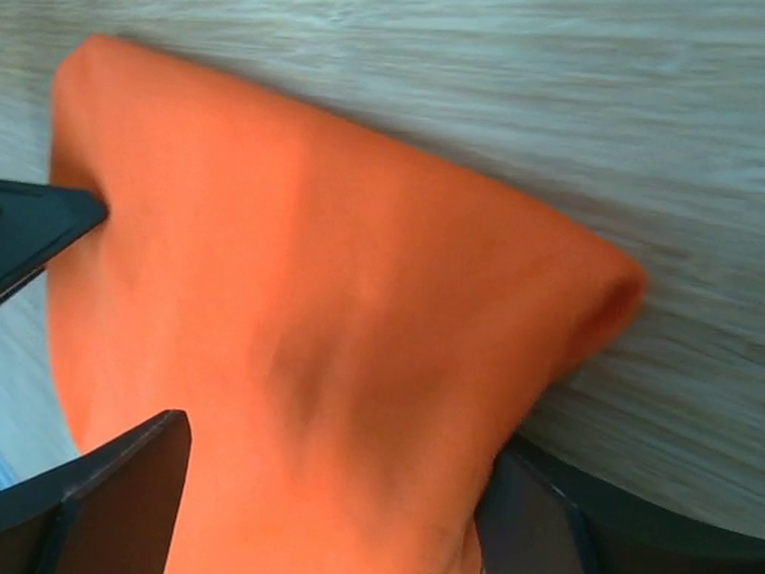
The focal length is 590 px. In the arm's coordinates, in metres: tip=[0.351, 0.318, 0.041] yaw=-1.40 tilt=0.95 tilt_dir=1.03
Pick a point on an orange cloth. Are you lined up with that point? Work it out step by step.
Orange cloth: at (356, 310)
Going straight down, the gripper lands at: (349, 418)
Error right in the picture: about 0.000 m
Error up in the picture: about 0.028 m
Picture right, in the arm's axes = (cos(yaw), sin(yaw)) = (cos(-1.40), sin(-1.40)) = (0.170, -0.985)
Picture up, in the arm's axes = (-sin(yaw), cos(yaw)) = (0.985, 0.170)
Move = error right * picture right + error up * picture up = 0.000 * (0.170, -0.985) + 0.028 * (0.985, 0.170) = (0.028, 0.005) m
Target = tip + move = (0.351, 0.318) + (0.028, 0.005) = (0.379, 0.323) m
Distance to move = sqrt(0.028^2 + 0.005^2) = 0.028 m
Lined up (within 0.02 m)? 0.028 >= 0.02, so no
